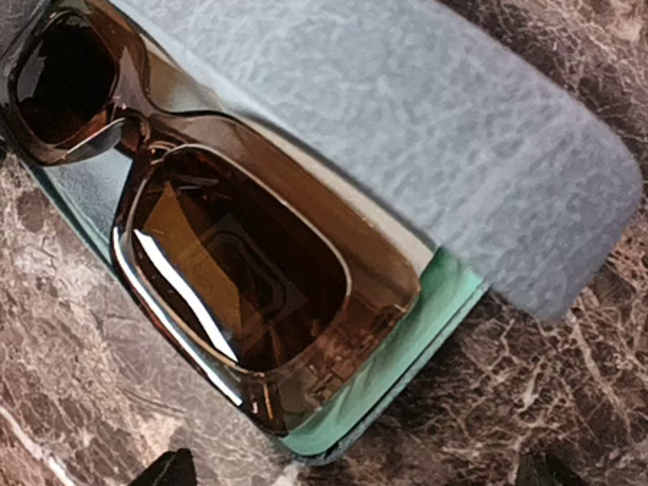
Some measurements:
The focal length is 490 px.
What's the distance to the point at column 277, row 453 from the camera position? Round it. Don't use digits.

twelve centimetres

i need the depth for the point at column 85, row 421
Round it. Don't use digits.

fourteen centimetres

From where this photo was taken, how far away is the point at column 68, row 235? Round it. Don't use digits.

fourteen centimetres

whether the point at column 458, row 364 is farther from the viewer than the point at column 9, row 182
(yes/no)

no

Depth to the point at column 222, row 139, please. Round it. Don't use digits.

ten centimetres

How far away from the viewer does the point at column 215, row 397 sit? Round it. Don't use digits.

thirteen centimetres

